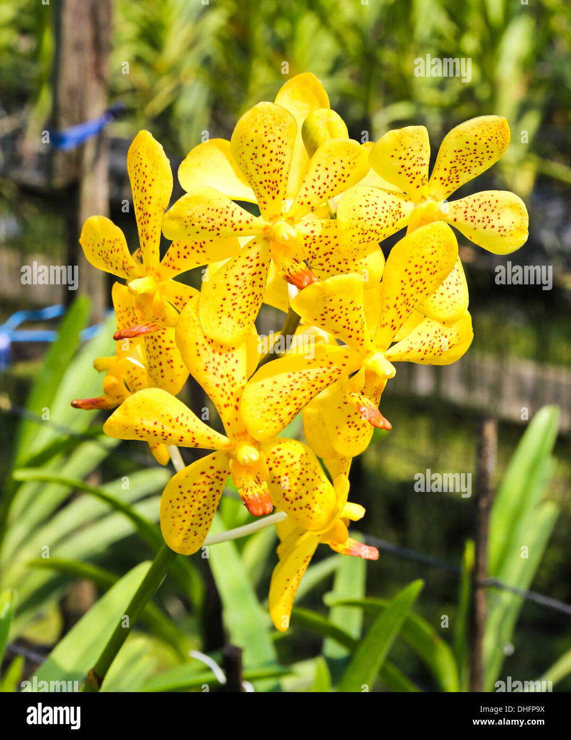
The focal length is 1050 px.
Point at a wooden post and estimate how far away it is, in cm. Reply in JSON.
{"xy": [481, 548], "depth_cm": 45.2}
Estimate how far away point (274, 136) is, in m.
0.284
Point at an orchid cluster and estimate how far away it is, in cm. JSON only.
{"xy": [313, 290], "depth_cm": 28.0}
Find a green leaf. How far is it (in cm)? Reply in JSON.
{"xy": [519, 531], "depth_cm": 51.7}
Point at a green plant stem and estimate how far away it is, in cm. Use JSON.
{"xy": [133, 616], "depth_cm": 29.7}
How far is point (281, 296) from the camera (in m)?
0.315
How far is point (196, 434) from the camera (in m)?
0.296
